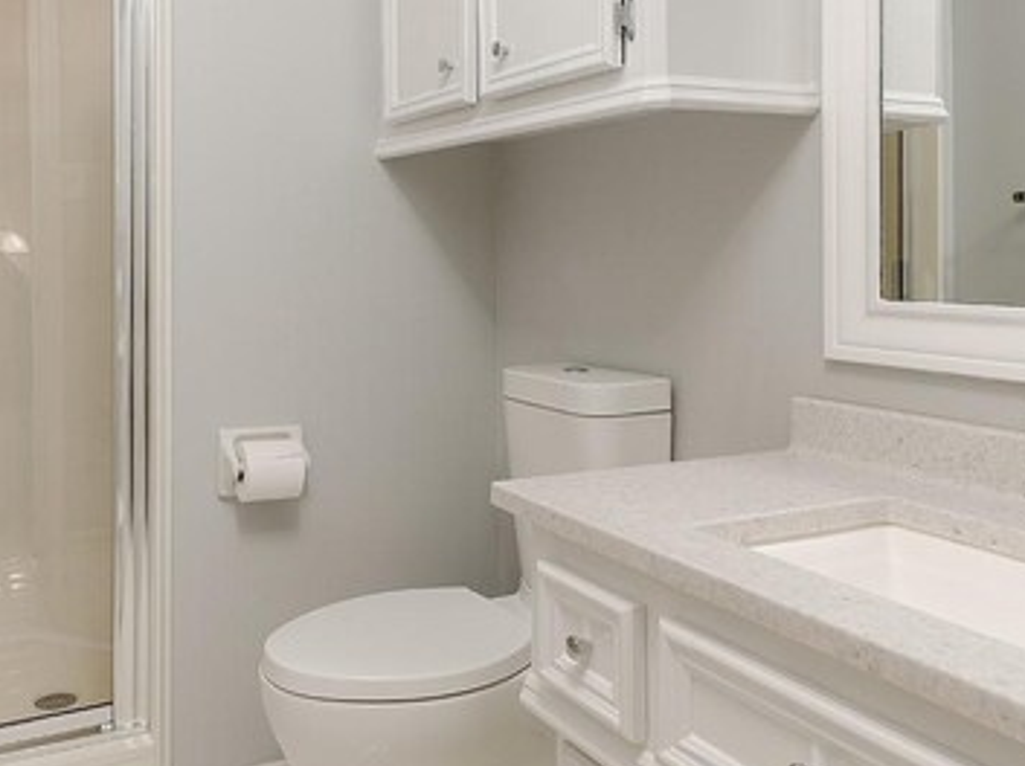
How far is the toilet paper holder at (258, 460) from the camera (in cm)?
216.2
